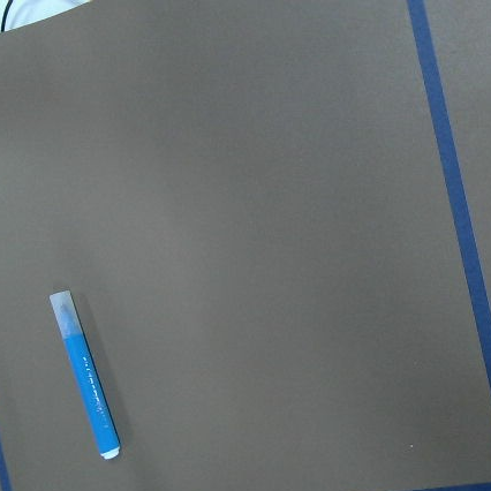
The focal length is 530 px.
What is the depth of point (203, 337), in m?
0.392
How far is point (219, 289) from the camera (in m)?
0.388
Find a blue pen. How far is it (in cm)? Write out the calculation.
Pixel: (76, 346)
Edges: (59, 292), (112, 456)
Apparent size = √((112 - 59)² + (456 - 292)²) = 172 px
Actual size ≈ 13.3 cm
Distance from the camera = focal length · actual size / apparent size = 530 · 13.3 / 172 = 41.0 cm
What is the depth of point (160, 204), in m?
0.397
